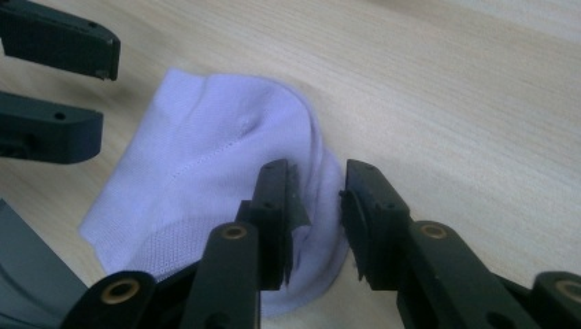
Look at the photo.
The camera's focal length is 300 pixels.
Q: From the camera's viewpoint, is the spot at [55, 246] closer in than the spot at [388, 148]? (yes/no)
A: No
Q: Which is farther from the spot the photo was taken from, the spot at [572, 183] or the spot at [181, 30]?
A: That would be the spot at [181, 30].
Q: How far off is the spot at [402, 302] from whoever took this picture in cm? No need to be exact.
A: Maybe 7 cm.
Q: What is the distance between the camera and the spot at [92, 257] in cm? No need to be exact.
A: Maybe 14 cm.
